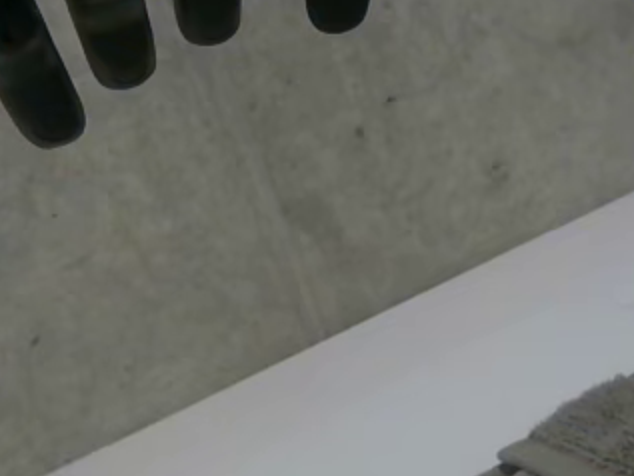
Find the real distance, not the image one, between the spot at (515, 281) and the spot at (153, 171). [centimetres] Around 30.3 centimetres.
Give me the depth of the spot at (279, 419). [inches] 21.1 inches.
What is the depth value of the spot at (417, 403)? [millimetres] About 469 millimetres.
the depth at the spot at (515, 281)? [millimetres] The spot at (515, 281) sits about 635 millimetres away.
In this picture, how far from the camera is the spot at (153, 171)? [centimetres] 63.7 centimetres, roughly.
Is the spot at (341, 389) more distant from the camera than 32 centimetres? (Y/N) Y.
